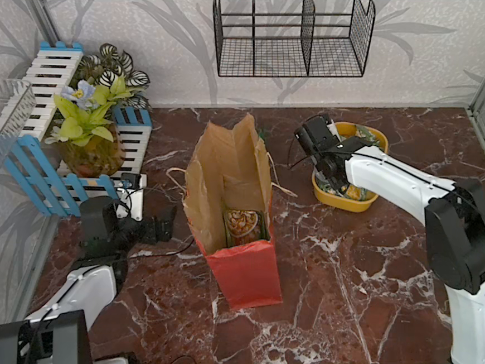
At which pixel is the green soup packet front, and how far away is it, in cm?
(243, 226), 95.9 cm
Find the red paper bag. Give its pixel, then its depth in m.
(231, 190), 1.021 m
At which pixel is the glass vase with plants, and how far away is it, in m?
(105, 77), 0.900 m
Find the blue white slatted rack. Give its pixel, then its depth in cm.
(19, 140), 79.3 cm
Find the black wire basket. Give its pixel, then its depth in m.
(261, 28), 1.081 m
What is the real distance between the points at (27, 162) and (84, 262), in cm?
30.2
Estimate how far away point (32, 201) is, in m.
0.958
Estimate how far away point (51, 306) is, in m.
0.507
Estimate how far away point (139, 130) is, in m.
1.147
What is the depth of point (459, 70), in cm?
119.1
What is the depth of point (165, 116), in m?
1.222
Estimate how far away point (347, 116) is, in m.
1.219
